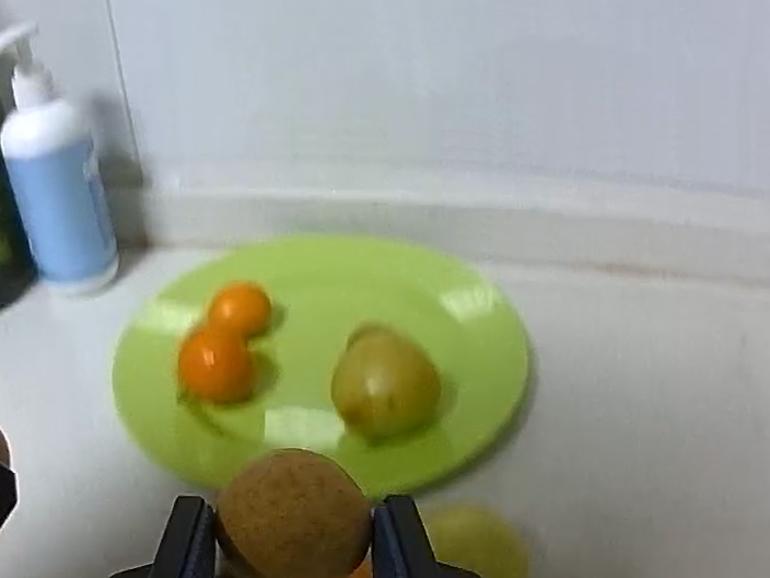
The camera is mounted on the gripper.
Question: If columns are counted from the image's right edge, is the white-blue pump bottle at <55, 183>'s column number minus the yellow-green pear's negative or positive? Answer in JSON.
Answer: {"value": "positive"}

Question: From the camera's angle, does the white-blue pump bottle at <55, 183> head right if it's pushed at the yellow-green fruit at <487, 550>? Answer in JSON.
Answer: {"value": "yes"}

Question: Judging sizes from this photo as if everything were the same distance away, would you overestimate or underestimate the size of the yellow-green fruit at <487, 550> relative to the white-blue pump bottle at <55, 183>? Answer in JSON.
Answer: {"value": "overestimate"}

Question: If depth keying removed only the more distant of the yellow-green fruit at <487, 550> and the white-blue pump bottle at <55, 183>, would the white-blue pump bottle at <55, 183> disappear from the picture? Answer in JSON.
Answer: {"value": "yes"}

